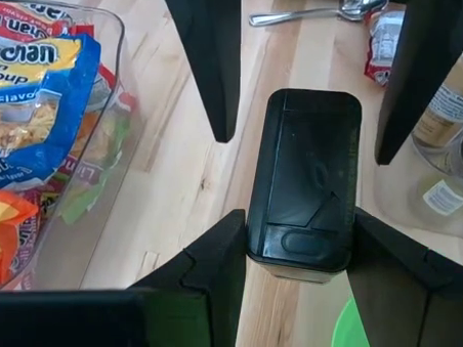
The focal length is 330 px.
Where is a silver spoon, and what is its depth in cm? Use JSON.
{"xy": [369, 3], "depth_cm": 42.8}
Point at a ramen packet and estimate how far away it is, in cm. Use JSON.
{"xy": [13, 97], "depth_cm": 21.4}
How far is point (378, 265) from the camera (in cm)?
7.7
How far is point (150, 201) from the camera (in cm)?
29.9
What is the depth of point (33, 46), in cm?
23.6
